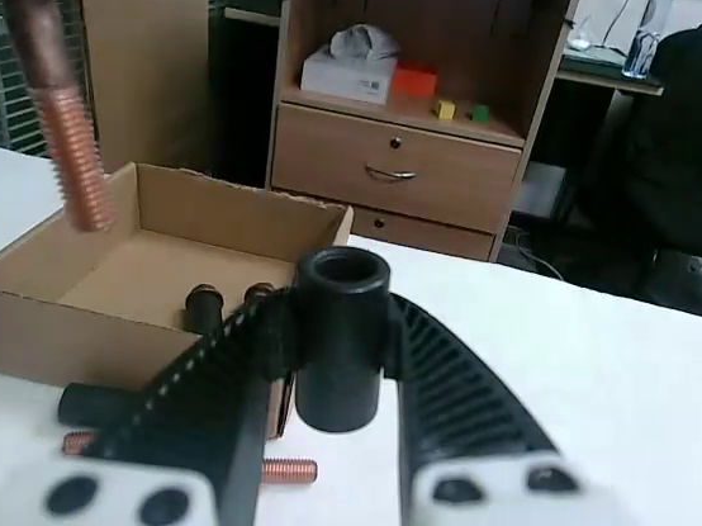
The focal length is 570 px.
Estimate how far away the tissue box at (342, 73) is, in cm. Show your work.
Real size: about 21.3 cm
Opposite edges: (303, 68), (390, 81)
Apparent size = sqrt((390 - 303)^2 + (81 - 68)^2) = 88 px
Depth = focal length * real size / apparent size = 570 * 21.3 / 88 = 138.0 cm
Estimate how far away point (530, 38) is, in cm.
139.3
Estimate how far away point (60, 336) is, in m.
0.260
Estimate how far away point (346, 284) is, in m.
0.116
